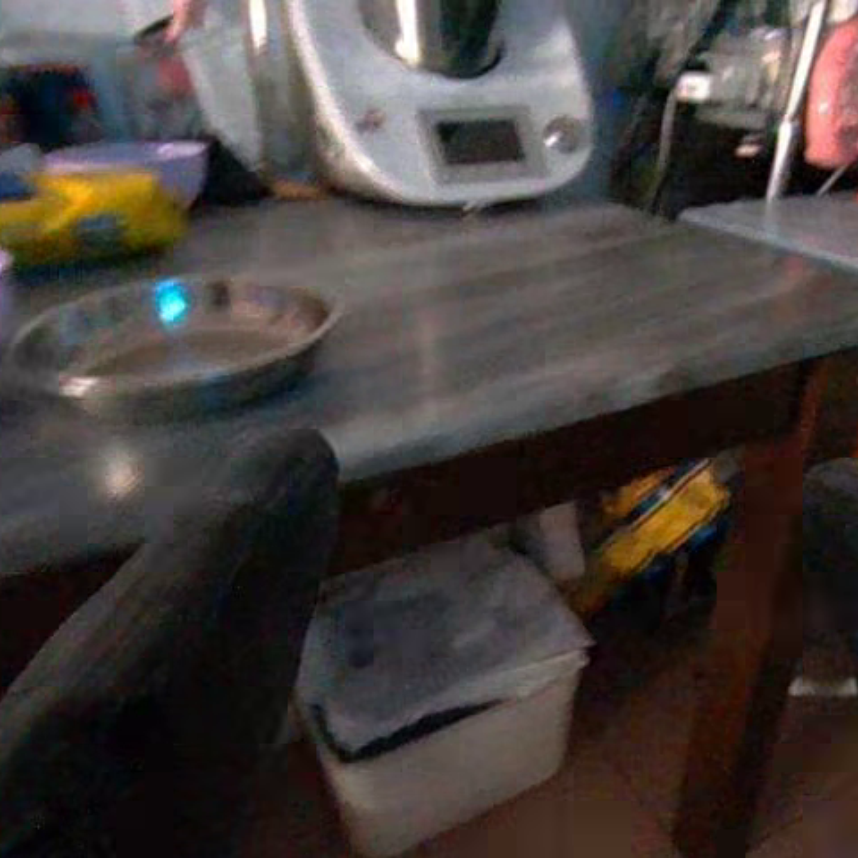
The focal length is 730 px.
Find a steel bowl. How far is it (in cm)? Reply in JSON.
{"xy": [172, 347], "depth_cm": 38.3}
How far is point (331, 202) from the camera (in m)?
0.764
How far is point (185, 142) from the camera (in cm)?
76.0
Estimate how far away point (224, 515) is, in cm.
7.4
